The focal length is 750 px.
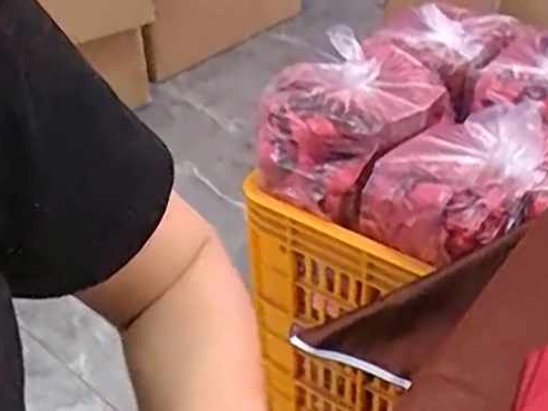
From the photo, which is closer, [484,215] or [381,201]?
[484,215]

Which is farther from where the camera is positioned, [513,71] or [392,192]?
[513,71]

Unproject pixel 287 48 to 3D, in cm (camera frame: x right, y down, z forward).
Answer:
(4.2, -48.3, 229.0)

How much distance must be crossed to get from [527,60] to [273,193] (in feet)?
1.207

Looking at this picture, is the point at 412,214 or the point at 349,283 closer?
the point at 412,214

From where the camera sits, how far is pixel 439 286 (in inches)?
31.12

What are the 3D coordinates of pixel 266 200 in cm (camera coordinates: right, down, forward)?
(-0.8, -0.6, 83.7)

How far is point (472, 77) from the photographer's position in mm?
885

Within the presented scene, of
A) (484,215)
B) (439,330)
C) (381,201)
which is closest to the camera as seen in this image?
(484,215)

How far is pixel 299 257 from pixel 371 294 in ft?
0.314

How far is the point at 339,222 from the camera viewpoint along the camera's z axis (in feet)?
2.600

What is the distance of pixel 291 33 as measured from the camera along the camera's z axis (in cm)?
239.0

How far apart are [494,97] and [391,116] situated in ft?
0.477

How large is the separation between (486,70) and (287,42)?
1.465 m

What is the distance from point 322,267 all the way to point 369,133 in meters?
0.173

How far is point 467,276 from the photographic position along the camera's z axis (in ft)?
2.510

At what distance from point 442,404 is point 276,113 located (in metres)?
0.418

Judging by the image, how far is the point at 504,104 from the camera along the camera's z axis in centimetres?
81.9

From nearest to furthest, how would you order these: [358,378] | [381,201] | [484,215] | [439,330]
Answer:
[484,215], [381,201], [439,330], [358,378]

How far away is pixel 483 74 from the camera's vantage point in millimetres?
878

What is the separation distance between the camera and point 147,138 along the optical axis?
0.334 metres

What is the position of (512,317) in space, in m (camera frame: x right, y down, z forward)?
(0.240, 0.113, 0.753)

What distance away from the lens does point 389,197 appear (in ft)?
2.360
